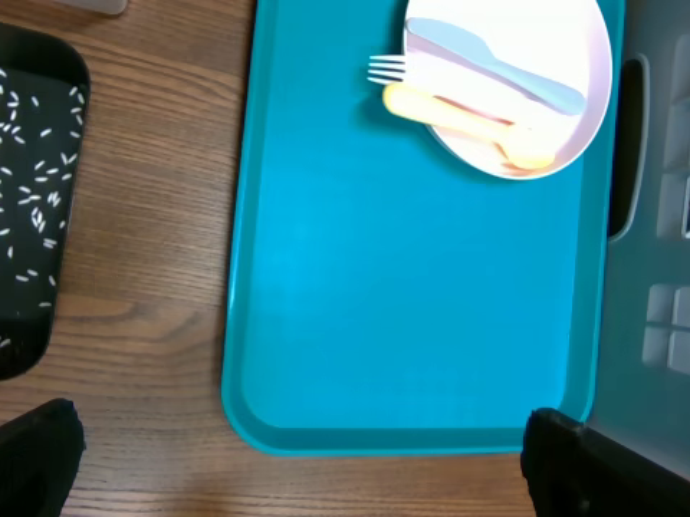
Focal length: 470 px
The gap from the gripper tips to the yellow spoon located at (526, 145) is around 34.6 cm.
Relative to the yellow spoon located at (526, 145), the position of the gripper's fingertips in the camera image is lower.
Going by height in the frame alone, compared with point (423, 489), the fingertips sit higher.
